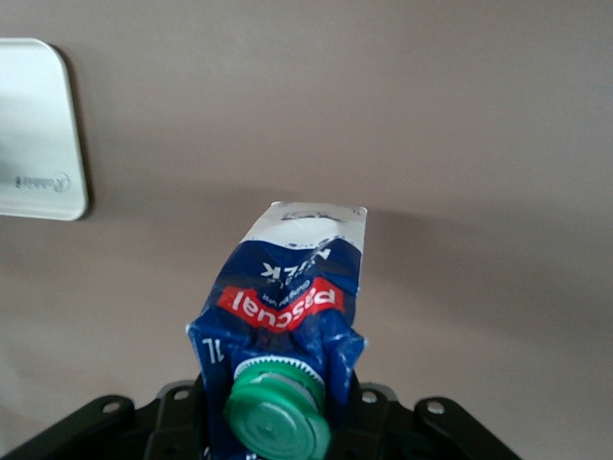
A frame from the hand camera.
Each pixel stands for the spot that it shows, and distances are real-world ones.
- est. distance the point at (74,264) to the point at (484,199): 545 millimeters.
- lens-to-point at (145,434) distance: 103 millimeters.
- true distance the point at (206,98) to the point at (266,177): 111 millimeters.
